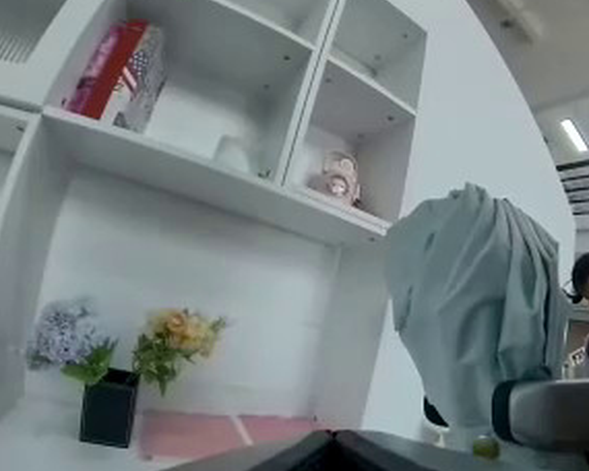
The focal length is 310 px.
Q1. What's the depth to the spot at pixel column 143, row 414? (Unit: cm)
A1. 57.7 cm

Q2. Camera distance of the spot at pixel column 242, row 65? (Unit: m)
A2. 0.693 m

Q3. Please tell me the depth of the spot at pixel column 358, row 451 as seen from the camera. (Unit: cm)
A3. 7.9 cm

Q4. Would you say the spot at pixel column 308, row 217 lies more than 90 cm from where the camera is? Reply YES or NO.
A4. NO

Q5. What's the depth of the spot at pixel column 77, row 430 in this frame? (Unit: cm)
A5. 44.0 cm

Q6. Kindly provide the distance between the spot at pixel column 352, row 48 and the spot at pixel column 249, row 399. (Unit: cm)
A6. 106.1 cm

